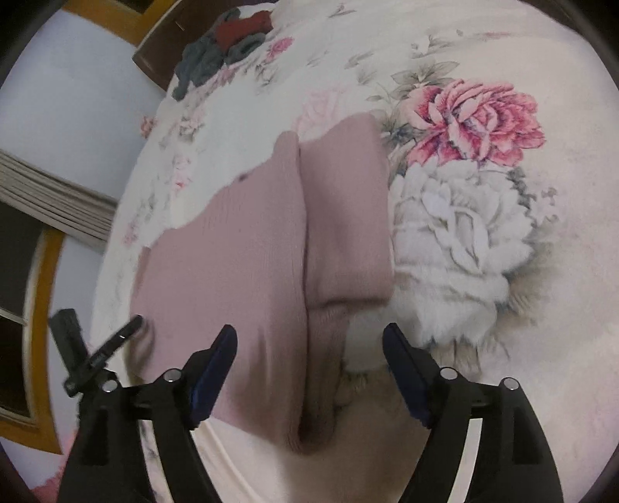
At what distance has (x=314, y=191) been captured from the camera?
6.67 inches

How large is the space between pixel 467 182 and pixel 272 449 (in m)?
0.224

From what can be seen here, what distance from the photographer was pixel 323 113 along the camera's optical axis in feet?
0.744

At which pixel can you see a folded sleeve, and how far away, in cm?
[348,216], 14.3 cm

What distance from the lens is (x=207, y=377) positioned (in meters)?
0.076

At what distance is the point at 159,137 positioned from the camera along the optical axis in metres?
0.764

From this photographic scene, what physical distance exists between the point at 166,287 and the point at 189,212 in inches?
5.58

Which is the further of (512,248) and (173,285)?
(173,285)

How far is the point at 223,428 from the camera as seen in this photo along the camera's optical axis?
173mm

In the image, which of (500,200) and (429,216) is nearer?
(500,200)

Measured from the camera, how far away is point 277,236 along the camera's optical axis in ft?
0.613

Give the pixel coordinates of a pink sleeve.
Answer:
(58, 480)

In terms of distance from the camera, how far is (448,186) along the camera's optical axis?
12.2cm

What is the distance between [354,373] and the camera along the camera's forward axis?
125 millimetres

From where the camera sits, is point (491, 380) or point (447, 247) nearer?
point (491, 380)

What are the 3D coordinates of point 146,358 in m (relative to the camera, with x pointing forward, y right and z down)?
(0.306, -0.276, 0.161)

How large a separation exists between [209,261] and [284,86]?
0.291 metres

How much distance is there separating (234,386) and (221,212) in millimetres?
192

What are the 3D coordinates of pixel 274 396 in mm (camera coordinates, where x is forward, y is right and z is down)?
(145, -24, 92)
